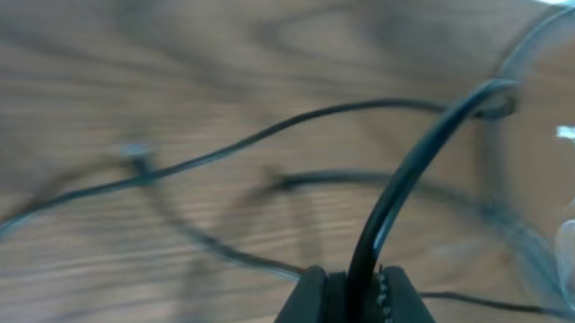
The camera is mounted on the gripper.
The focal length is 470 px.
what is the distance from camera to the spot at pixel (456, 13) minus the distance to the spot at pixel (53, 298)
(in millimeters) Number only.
241
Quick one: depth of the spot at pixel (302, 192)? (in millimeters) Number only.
379
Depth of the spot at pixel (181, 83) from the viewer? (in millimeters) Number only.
345
